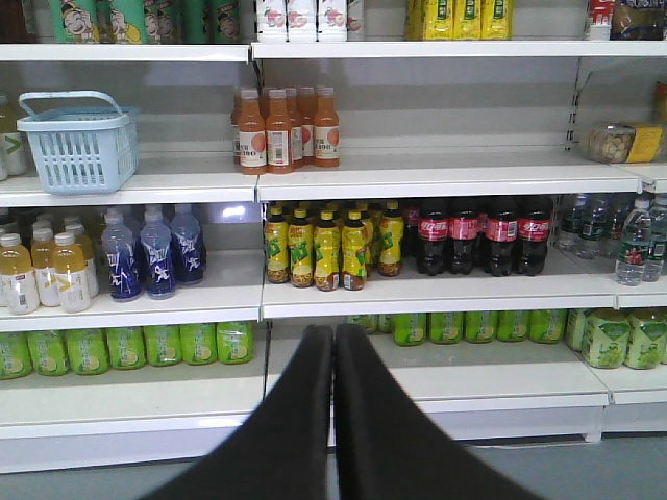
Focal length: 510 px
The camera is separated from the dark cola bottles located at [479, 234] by one hundred forty centimetres.
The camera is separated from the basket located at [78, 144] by ninety-three centimetres.
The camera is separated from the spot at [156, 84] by one hundred thirty-nine centimetres.
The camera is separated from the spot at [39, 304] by one hundred eight centimetres.
